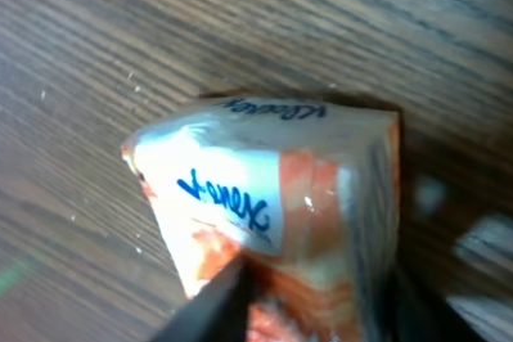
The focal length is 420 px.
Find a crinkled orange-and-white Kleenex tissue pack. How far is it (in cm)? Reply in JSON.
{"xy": [266, 172], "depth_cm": 6.9}
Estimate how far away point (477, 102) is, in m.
0.072
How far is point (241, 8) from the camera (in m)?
0.085
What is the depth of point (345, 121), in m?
0.077
